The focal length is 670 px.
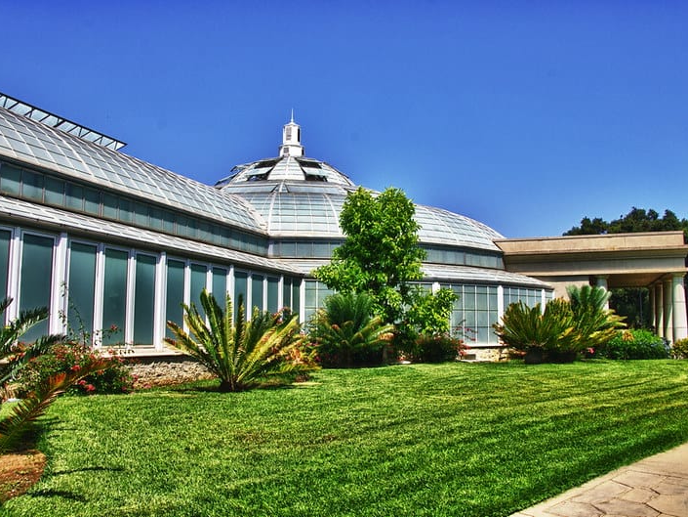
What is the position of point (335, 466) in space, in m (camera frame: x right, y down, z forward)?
(-0.10, 2.28, 7.36)

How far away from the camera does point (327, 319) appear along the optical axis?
21.6 m

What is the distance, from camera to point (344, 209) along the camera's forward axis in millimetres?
23659

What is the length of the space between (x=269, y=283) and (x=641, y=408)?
51.1 ft

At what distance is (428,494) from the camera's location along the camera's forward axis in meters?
6.34

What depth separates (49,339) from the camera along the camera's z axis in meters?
7.93

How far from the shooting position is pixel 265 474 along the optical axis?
23.2 feet

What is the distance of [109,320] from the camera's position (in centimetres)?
1613

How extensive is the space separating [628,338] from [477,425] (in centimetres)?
2036

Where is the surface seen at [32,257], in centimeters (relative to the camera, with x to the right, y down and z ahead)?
(-658, -2, 1428)

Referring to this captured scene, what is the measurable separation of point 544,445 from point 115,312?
1134 centimetres

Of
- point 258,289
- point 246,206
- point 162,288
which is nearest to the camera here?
point 162,288

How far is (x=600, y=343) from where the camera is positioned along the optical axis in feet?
84.9

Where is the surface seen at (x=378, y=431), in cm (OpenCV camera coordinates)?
(48, 241, 937)

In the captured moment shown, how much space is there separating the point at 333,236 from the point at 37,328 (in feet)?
62.1

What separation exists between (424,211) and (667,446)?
2801 centimetres

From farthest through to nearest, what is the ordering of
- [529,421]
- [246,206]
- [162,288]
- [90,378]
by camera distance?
[246,206] > [162,288] > [90,378] > [529,421]

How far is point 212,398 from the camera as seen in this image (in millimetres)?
12884

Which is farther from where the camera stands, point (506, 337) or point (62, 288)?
point (506, 337)

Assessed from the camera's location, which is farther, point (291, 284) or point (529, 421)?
point (291, 284)

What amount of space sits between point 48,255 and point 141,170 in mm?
11214

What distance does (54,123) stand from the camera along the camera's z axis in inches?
1010

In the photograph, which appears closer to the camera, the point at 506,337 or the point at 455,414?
the point at 455,414
